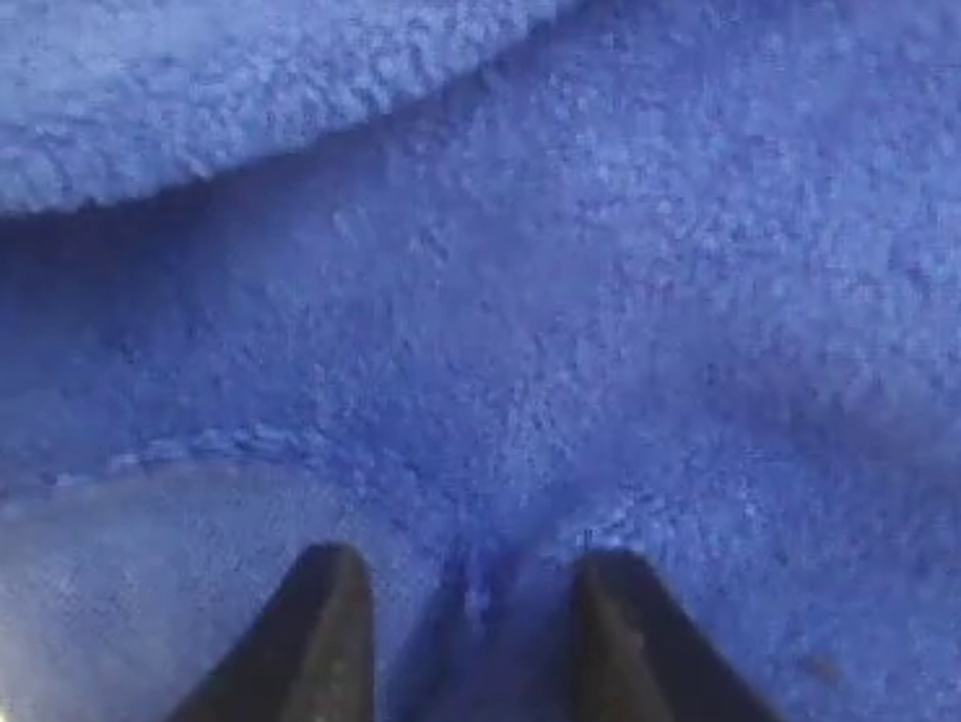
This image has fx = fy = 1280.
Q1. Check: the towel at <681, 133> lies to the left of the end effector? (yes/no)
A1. No.

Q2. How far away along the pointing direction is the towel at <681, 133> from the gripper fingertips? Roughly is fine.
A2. The towel at <681, 133>: 1 centimeter.

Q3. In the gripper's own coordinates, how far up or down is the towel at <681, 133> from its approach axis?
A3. Shift 1.8 inches up.

